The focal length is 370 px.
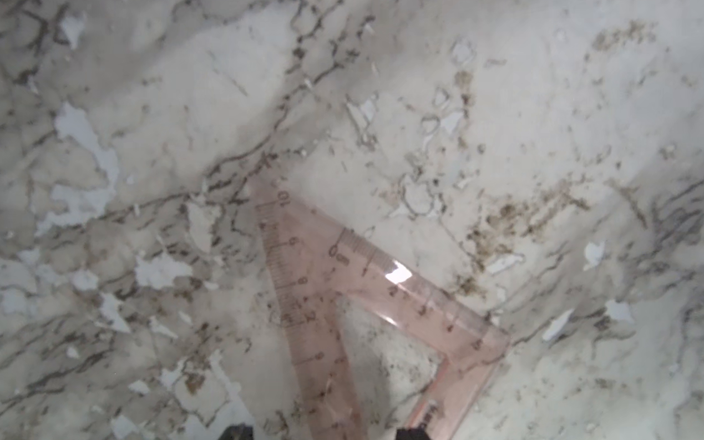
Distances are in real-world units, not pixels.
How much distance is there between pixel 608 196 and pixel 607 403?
0.062 metres

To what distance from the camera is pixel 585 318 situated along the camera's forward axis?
0.120 m

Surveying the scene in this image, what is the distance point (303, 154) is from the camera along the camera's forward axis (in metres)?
0.096

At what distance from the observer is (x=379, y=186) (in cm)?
10.1

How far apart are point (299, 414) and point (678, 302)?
0.124m

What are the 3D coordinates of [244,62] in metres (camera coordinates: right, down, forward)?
(-0.026, -0.036, 0.090)

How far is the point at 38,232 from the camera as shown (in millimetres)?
83

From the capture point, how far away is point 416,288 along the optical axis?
0.106m

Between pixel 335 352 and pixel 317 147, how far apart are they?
0.173 feet

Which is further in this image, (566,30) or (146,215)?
(566,30)

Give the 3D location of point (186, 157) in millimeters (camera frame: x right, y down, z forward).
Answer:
(-41, -14, 89)

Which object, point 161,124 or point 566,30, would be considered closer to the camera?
point 161,124

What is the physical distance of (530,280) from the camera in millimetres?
114

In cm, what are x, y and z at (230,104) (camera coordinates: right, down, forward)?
(-3.0, -2.6, 9.0)

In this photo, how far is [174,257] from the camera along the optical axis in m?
0.091

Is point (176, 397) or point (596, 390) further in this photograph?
point (596, 390)

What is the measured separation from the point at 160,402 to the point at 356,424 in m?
0.054

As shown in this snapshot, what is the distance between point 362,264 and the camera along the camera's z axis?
0.102 metres

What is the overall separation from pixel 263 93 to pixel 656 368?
0.146 meters

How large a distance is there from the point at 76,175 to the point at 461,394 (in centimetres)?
11.8

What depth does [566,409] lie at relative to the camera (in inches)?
4.80
